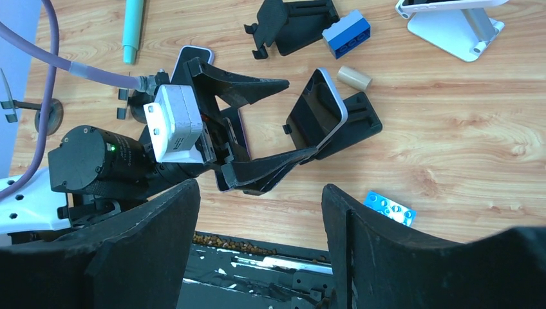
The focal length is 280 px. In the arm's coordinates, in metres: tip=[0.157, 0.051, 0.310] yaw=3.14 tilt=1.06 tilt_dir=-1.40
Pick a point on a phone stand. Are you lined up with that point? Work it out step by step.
Phone stand: pixel (461, 30)
Spot straight below the gripper: (326, 193)
Offset right in the image ≈ 0.203 m
Offset up in the image ≈ 0.228 m
Image right, in the arm's axes = (cos(yaw), sin(yaw)) = (cos(3.14), sin(3.14)) = (-1.000, 0.002)
Image up, in the arm's axes = (-sin(yaw), cos(yaw)) = (-0.002, -1.000)
Move = offset right × image right + offset up × image up = 0.203 × (-1.000, 0.002) + 0.228 × (-0.002, -1.000) = (-0.203, -0.228) m
Target = tip + move = (0.157, 0.051) + (-0.203, -0.228) = (-0.046, -0.177) m
Length of the move = √((-0.203)² + (-0.228)²) = 0.305 m
Lined up (within 0.02 m)? 0.305 ≥ 0.02, so no
